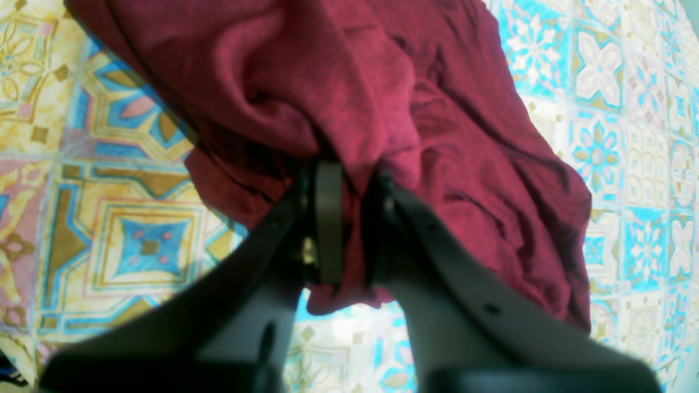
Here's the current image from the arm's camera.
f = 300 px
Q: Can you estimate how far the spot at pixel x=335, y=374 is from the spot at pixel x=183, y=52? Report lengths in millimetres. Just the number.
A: 196
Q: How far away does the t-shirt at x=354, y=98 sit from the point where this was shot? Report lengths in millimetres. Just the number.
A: 117
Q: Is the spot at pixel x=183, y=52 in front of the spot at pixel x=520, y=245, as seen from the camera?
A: Yes.
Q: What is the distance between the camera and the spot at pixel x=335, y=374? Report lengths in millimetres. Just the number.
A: 189
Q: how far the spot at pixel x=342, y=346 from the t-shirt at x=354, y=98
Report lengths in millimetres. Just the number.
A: 153
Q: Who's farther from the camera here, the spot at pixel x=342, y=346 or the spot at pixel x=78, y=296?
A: spot at pixel x=342, y=346
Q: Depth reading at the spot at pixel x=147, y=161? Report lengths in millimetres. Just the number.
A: 158
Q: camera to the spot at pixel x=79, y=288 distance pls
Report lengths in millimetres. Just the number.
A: 146
